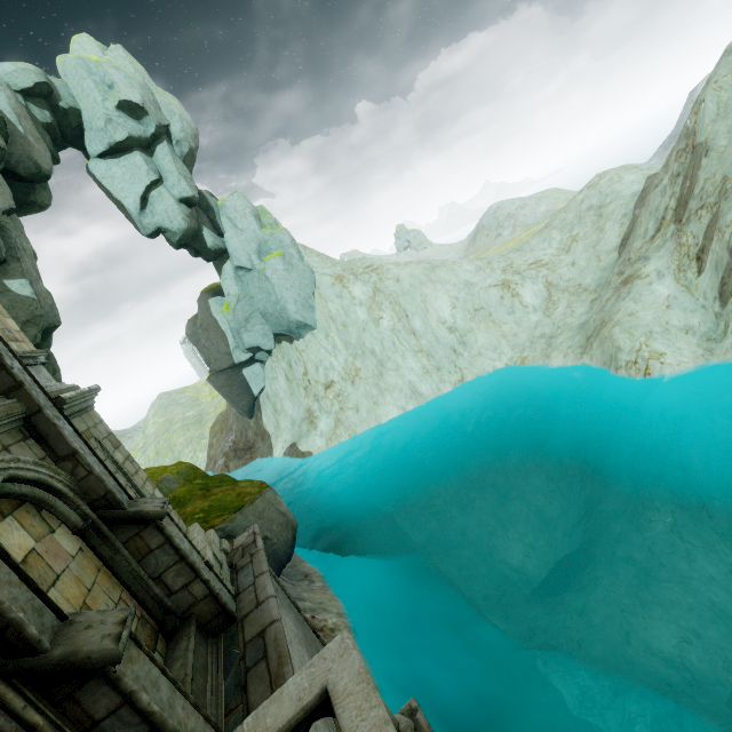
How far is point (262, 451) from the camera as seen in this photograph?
105 feet

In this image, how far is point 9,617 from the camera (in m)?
3.22

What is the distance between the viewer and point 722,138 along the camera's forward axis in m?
15.3

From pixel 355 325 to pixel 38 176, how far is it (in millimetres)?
18837

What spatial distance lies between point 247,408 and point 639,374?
2811 centimetres

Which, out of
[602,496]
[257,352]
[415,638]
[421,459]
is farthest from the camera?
[257,352]

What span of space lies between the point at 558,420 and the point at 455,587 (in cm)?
1043

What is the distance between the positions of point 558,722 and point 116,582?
12.6m

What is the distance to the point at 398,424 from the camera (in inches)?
1005

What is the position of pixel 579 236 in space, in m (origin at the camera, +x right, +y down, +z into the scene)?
(14.03, -8.54, 24.08)

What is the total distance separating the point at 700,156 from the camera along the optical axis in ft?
52.9

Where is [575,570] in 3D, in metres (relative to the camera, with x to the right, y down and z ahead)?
(10.54, 10.25, 18.38)

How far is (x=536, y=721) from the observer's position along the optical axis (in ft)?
35.4

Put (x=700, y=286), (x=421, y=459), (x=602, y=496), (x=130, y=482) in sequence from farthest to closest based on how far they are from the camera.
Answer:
1. (x=421, y=459)
2. (x=602, y=496)
3. (x=700, y=286)
4. (x=130, y=482)

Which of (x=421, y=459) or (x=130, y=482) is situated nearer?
(x=130, y=482)

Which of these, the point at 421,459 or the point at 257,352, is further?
the point at 257,352

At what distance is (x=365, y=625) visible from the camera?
1245cm

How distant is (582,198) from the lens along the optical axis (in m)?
25.0

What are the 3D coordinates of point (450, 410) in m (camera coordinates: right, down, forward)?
(5.74, 3.00, 24.97)

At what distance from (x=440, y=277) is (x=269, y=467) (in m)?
20.5

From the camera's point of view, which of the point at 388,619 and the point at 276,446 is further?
the point at 276,446

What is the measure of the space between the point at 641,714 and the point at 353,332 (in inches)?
908

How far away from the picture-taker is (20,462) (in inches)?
200
